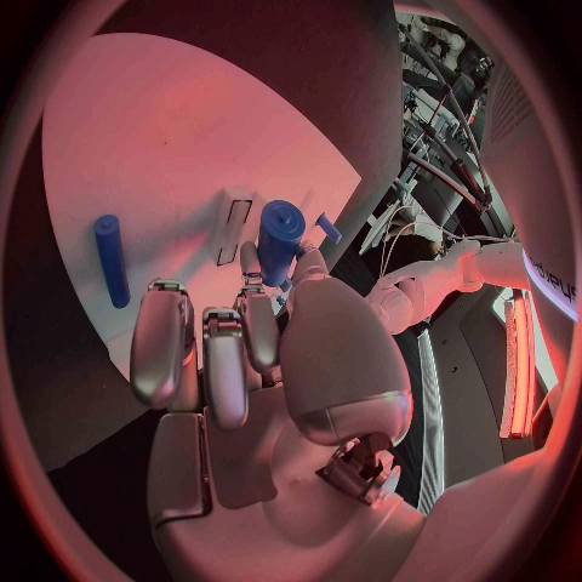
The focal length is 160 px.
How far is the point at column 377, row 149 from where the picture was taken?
0.244 m
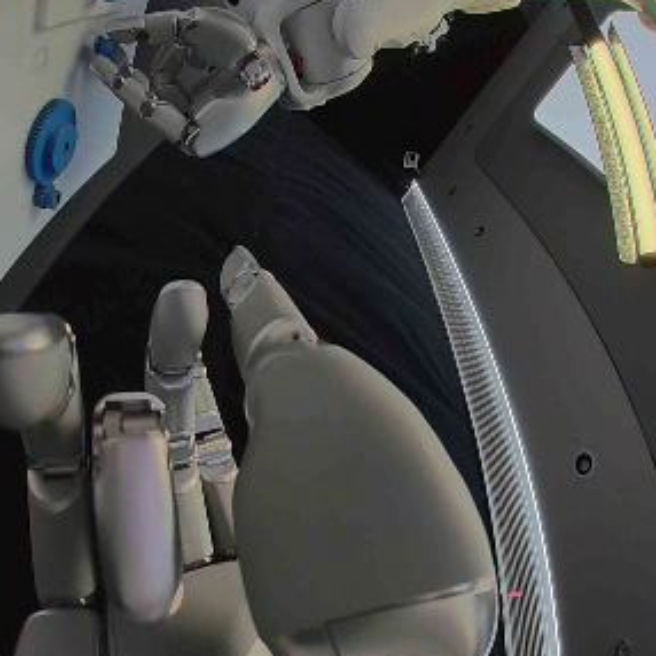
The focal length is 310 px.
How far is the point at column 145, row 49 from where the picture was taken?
0.309 m
